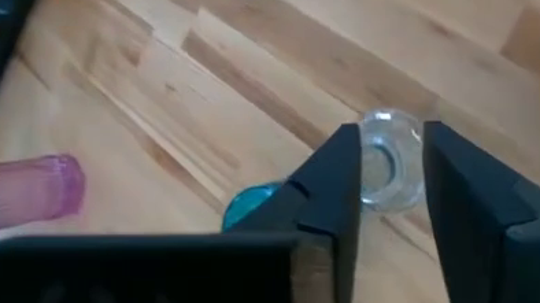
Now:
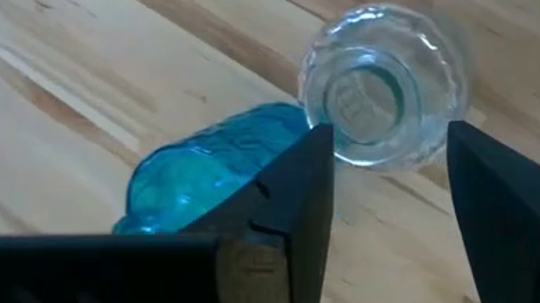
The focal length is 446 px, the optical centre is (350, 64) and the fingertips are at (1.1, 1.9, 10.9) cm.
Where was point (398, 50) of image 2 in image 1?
[396, 137]
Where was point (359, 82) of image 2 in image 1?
[372, 153]
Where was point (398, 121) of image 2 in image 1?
[391, 179]
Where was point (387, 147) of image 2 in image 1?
[384, 193]
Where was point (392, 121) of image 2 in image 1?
[388, 179]
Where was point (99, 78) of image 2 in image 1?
[201, 143]
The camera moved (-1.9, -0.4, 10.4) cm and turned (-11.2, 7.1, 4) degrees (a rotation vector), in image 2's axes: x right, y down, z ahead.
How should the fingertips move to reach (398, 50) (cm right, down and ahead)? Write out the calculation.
Same point in image 1: (396, 137)
Lens distortion: small
Corrected for the turn = (396, 137) rotated by (11.2, -7.1, -4) degrees = (342, 48)
Disparity in x = 342 − 398 = -56 px
Pixels from centre = 342 − 350 = -8 px
Depth = (focal length × move right − pixels from centre × move ahead) / disparity = (446 × (-1.9) − (-8) × 10.4) / (-56) = (-847.4 − (-83.2)) / (-56) = -764.2 / (-56) = 13.6 cm
Right of the camera = (x − centre x) × depth / focal length = (398 − 350) × 13.6 / 446 = 1.5 cm
Down from the camera = (y − centre y) × depth / focal length = (50 − 64) × 13.6 / 446 = -0.4 cm
From the fingertips = (right, down, depth) − fingertips = (1.5, -0.4, 13.6) − (1.1, 1.9, 10.9) = (0.4, -2.3, 2.7) cm
Between the fingers? no
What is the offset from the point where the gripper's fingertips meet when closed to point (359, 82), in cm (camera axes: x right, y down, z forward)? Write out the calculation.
Same point in image 1: (372, 153)
Lens distortion: small
Corrected for the turn = (372, 153) rotated by (11.2, -7.1, -4) degrees = (320, 65)
Disparity in x = 320 − 359 = -39 px
Pixels from centre = 320 − 350 = -30 px
Depth = (focal length × move right − pixels from centre × move ahead) / disparity = (446 × (-1.9) − (-30) × 10.4) / (-39) = (-847.4 − (-312)) / (-39) = -535.4 / (-39) = 13.7 cm
Right of the camera = (x − centre x) × depth / focal length = (359 − 350) × 13.7 / 446 = 0.3 cm
Down from the camera = (y − centre y) × depth / focal length = (82 − 64) × 13.7 / 446 = 0.6 cm
From the fingertips = (right, down, depth) − fingertips = (0.3, 0.6, 13.7) − (1.1, 1.9, 10.9) = (-0.8, -1.3, 2.8) cm
Between the fingers? no
